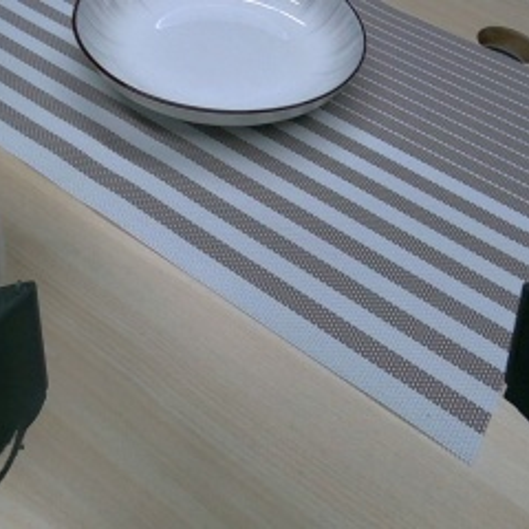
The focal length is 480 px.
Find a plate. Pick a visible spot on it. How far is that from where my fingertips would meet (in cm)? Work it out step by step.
Where the fingertips would meet: pixel (270, 292), depth ≈ 11.2 cm
Plate: pixel (228, 62), depth ≈ 31.6 cm
Ahead = object depth − fingertip depth = 31.6 − 11.2 = 20.4 cm
Right of the fingertips ≈ -1.2 cm
Down from the fingertips ≈ -14.0 cm
Distance = √(ahead² + right² + down²) = √(20.4² + (-1.2)² + (-14.0)²) = 24.8 cm
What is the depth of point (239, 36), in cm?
33.3
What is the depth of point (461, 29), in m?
0.378
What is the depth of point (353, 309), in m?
0.229
